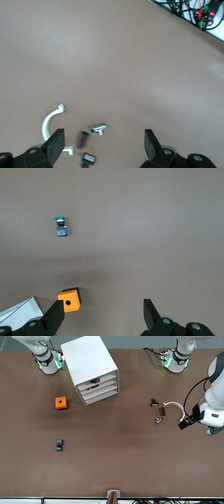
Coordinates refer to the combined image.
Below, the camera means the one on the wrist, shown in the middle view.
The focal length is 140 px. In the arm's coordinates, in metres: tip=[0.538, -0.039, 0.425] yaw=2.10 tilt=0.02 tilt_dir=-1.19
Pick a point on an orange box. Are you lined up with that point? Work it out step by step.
Orange box: pixel (70, 299)
Where the gripper would land: (111, 255)
Error right in the picture ≈ -0.172 m
Error up in the picture ≈ -0.177 m
Picture right, in the arm's axes = (cos(yaw), sin(yaw)) = (cos(2.10), sin(2.10)) = (-0.505, 0.863)
Picture up, in the arm's axes = (-sin(yaw), cos(yaw)) = (-0.863, -0.505)
Move = error right · picture right + error up · picture up = -0.172 · (-0.505, 0.863) + (-0.177) · (-0.863, -0.505) = (0.240, -0.059) m
Target = tip + move = (0.538, -0.039) + (0.240, -0.059) = (0.778, -0.098) m
Distance to move = √(0.240² + (-0.059)²) = 0.247 m
Lined up (within 0.02 m)? 0.247 ≥ 0.02, so no
